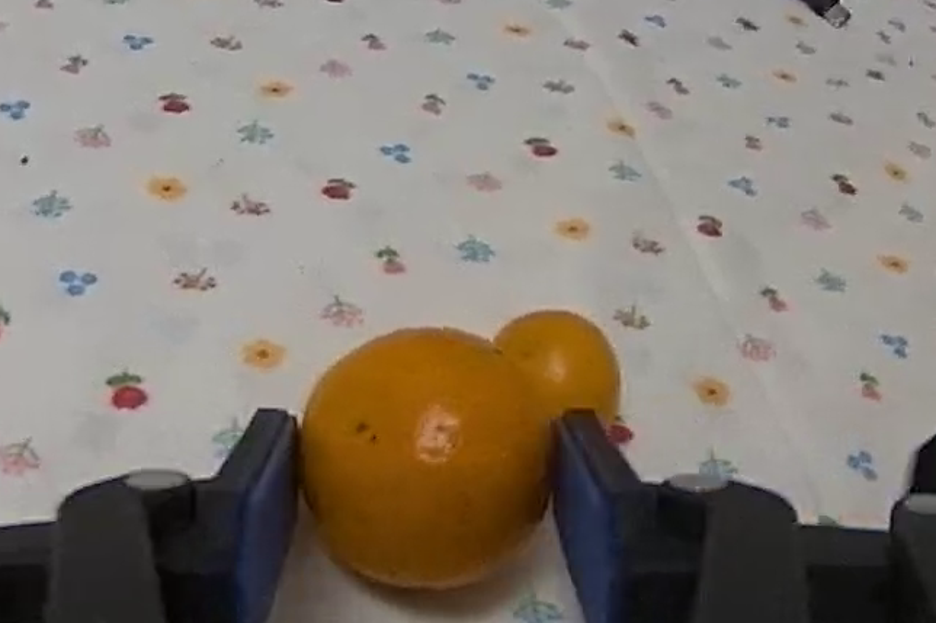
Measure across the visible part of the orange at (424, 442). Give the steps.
True size ≈ 3.6 cm
Edge pixels: (424, 328), (424, 587)
Apparent size = 587 - 328 = 259 px
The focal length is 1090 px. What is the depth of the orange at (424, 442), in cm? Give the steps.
Distance = focal length × true size / apparent size = 1090 × 3.6 / 259 = 15.2 cm
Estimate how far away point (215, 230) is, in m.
0.216
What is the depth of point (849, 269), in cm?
25.2
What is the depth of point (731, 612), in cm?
7.8
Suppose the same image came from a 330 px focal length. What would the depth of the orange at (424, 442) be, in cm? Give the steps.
Distance = focal length × true size / apparent size = 330 × 3.6 / 259 = 4.6 cm
